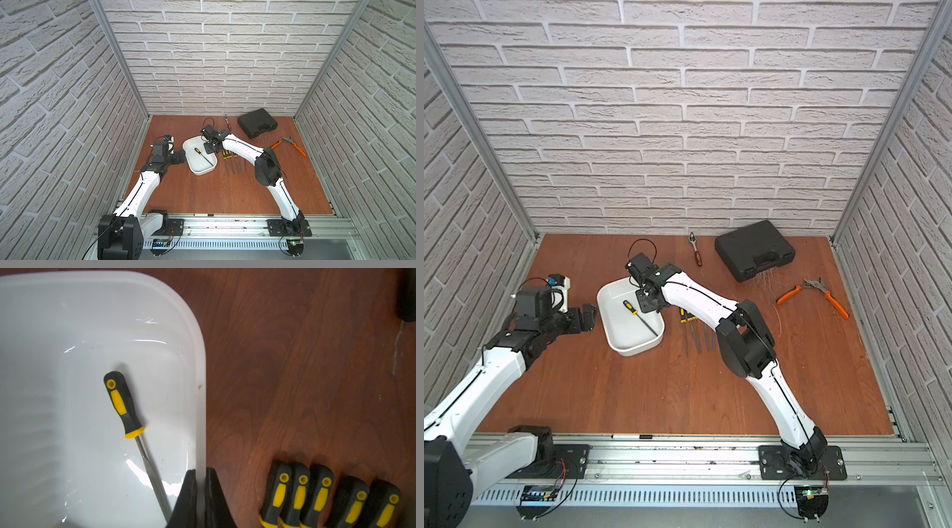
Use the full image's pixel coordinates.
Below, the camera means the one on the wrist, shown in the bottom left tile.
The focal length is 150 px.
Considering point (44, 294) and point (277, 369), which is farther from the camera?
point (277, 369)

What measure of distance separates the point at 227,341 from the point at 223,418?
7.4cm

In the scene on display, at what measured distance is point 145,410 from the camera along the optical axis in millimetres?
142

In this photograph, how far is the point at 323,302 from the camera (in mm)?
150

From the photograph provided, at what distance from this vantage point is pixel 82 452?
14.9 centimetres

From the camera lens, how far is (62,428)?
0.483 feet

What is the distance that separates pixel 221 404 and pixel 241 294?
106 millimetres

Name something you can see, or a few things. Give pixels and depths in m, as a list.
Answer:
- counter (293, 380): 0.152 m

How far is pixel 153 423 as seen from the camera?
0.143 m

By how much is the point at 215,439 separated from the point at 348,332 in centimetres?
17.2

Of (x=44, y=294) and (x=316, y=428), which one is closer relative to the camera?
(x=44, y=294)

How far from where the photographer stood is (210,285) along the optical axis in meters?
0.149

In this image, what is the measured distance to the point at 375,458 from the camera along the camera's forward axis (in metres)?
0.154

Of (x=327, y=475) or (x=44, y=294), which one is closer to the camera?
(x=44, y=294)

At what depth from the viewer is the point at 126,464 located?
147mm

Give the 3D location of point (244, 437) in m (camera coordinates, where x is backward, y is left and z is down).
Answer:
(-0.152, -0.042, 0.039)

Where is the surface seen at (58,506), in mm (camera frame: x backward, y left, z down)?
(-152, 151, 107)

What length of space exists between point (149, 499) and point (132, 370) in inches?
4.83
